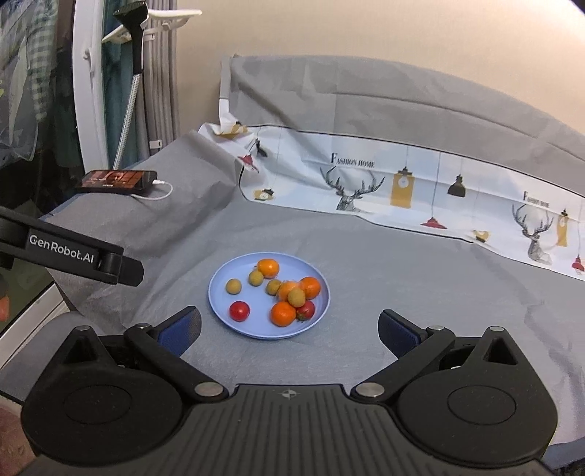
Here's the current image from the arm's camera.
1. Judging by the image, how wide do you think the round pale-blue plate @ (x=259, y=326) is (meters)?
~0.198 meters
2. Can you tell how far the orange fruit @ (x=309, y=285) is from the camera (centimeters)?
~44.6 centimeters
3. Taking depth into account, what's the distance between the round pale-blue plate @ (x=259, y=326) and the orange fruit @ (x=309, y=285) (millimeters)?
~109 millimeters
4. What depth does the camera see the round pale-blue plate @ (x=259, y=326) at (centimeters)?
~39.9 centimeters
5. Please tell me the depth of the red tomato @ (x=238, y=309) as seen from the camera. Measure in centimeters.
~39.8 centimeters
